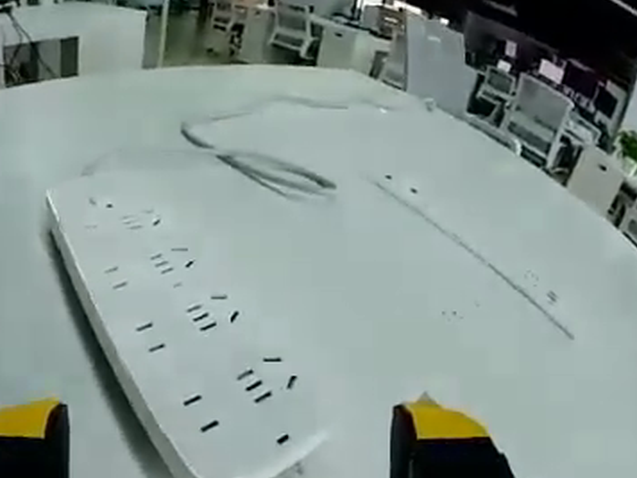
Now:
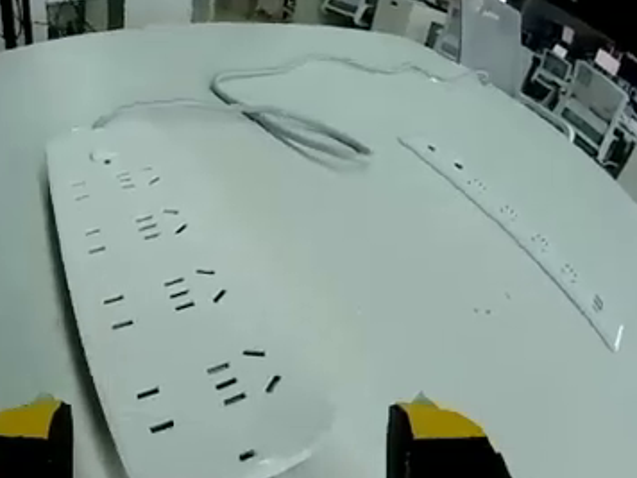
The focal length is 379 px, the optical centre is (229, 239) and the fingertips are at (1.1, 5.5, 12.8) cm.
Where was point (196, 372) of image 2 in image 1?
[227, 379]
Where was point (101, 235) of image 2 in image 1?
[120, 272]
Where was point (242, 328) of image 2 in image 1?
[258, 341]
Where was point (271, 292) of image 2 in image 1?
[276, 310]
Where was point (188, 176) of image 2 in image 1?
[183, 216]
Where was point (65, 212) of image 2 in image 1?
[82, 253]
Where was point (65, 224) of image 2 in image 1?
[84, 264]
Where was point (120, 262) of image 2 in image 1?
[143, 294]
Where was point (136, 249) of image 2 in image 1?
[156, 282]
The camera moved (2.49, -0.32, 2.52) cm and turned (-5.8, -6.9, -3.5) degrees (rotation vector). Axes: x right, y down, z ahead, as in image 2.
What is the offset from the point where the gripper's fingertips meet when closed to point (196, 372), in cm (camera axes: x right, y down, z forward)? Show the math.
Match in image 1: (227, 379)
Lens distortion: small
Without the rotation = (227, 379) rotated by (5.8, 6.9, 3.5) degrees = (265, 338)
Disparity in x = 265 - 196 = 69 px
Pixels from centre = 265 - 229 = 36 px
Depth = (focal length × move right - pixels from centre × move ahead) / disparity = (379 × 2.49 - 36 × 2.52) / 69 = (943.71 - 90.72) / 69 = 852.99 / 69 = 12.4 cm
Right of the camera ≈ -1.2 cm
Down from the camera ≈ 4.6 cm
Offset = (right, down, depth) - fingertips = (-1.2, 4.6, 12.4) - (1.1, 5.5, 12.8) = (-2.3, -0.9, -0.4) cm
Between the fingers? maybe
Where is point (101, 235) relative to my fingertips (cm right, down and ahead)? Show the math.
Match in image 1: (120, 272)
Lens distortion: small
Without the rotation = (120, 272) rotated by (5.8, 6.9, 3.5) degrees = (168, 228)
Disparity in x = 168 - 101 = 67 px
Pixels from centre = 168 - 229 = -61 px
Depth = (focal length × move right - pixels from centre × move ahead) / disparity = (379 × 2.49 - (-61) × 2.52) / 67 = (943.71 - (-153.72)) / 67 = 1097.43 / 67 = 16.4 cm
Right of the camera ≈ -5.8 cm
Down from the camera ≈ -0.2 cm
Offset = (right, down, depth) - fingertips = (-5.8, -0.2, 16.4) - (1.1, 5.5, 12.8) = (-6.9, -5.7, 3.6) cm
Between the fingers? no
